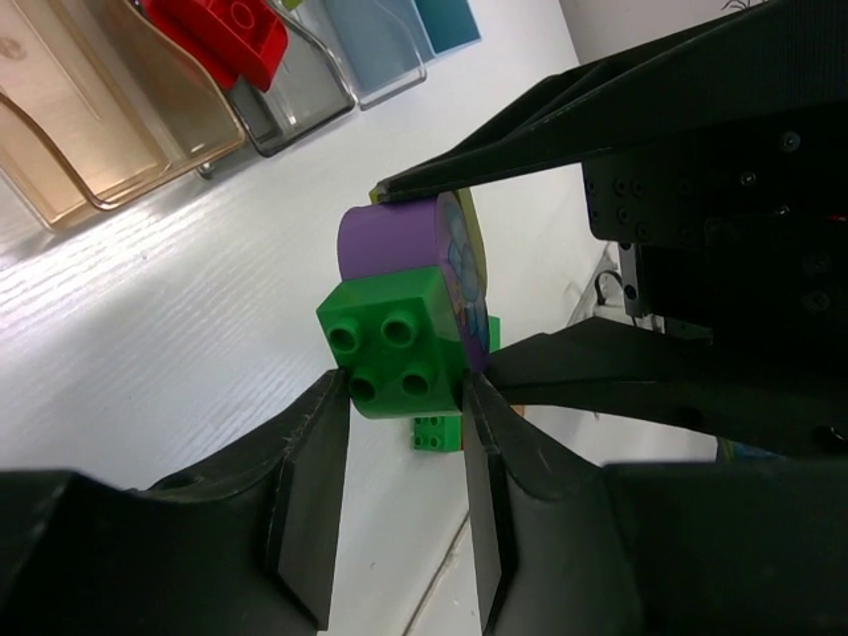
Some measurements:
The real width of the green brick at pixel (390, 325) is roughly 0.035 m.
Comparing how far the green brick at pixel (390, 325) and the dark green lego at pixel (437, 433) are from the camera, the nearer is the green brick.
